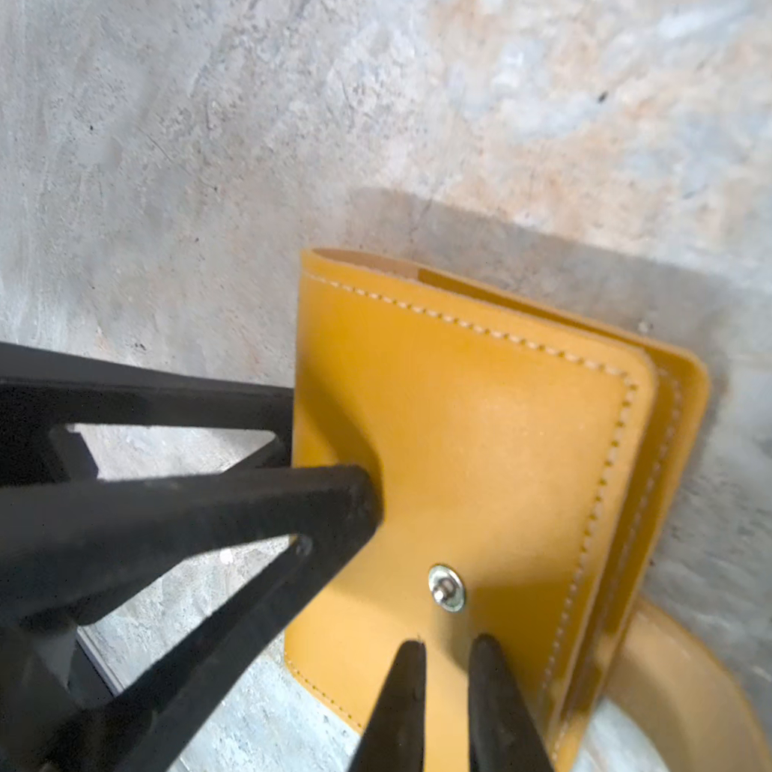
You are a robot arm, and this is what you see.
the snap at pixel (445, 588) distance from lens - 3.8 in
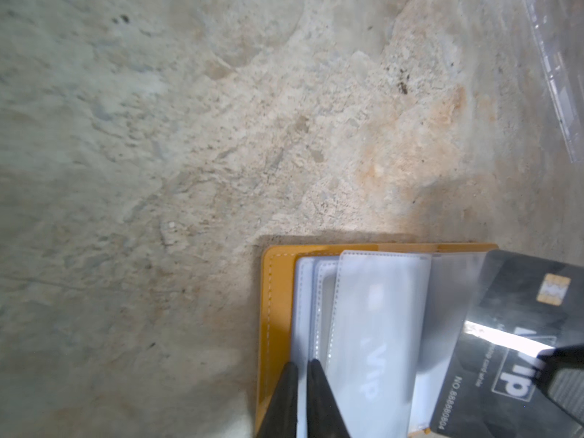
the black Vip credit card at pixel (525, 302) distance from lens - 4.1 in
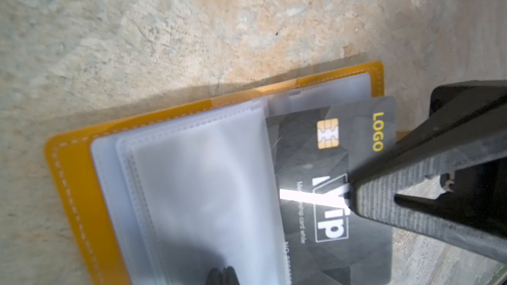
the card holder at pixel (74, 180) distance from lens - 2.9 in
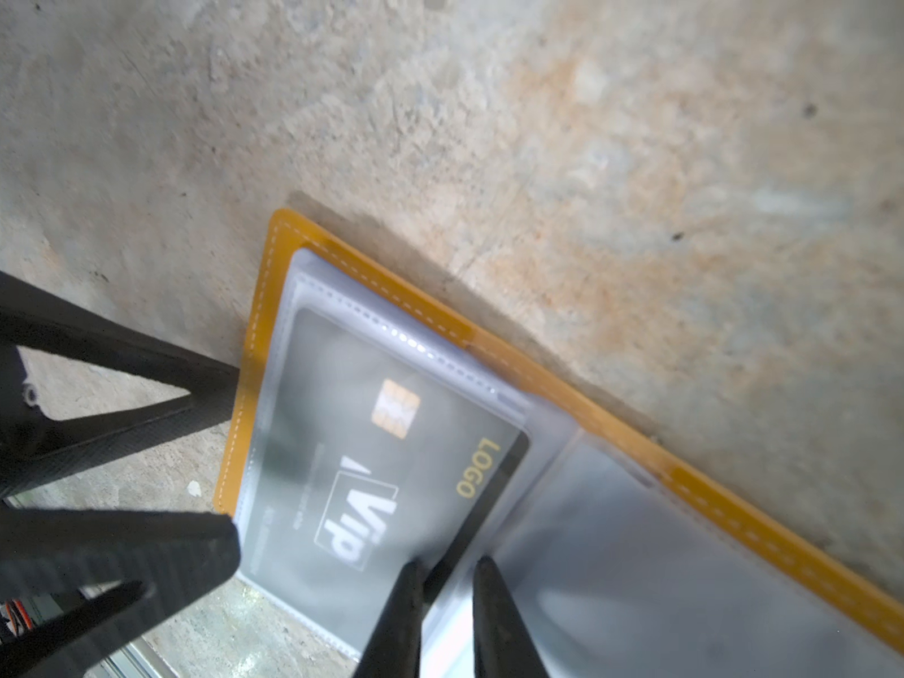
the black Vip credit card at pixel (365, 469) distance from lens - 4.0 in
